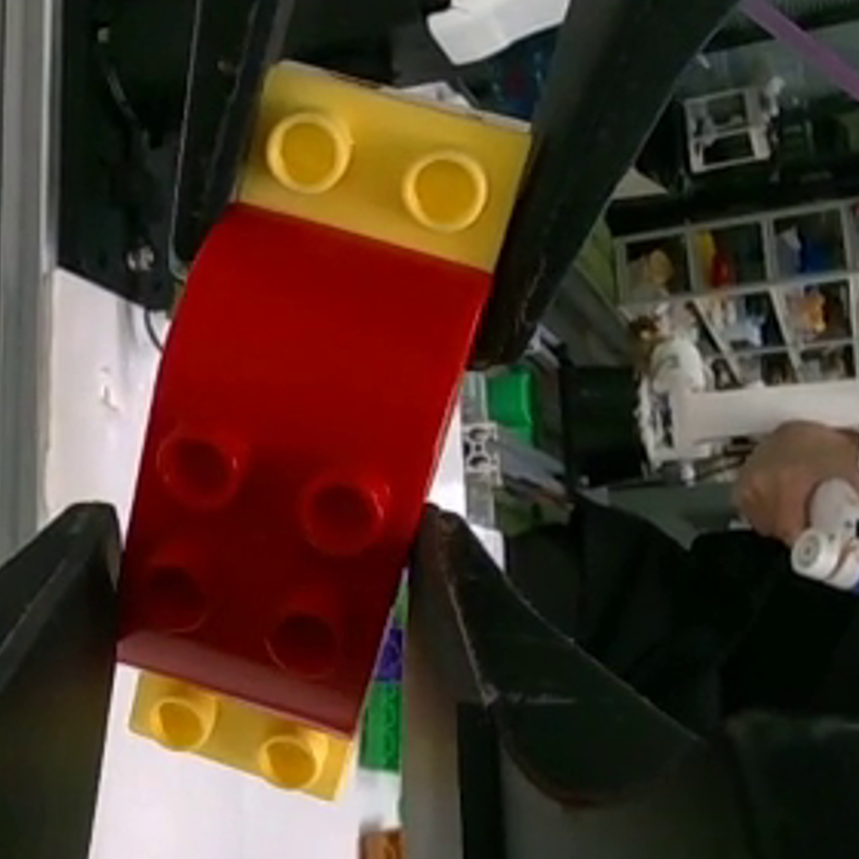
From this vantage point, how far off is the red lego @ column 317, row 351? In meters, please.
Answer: 0.132 m
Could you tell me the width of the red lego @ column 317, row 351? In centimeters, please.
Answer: 3.1 cm
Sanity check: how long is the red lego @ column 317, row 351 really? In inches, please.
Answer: 2.2 in
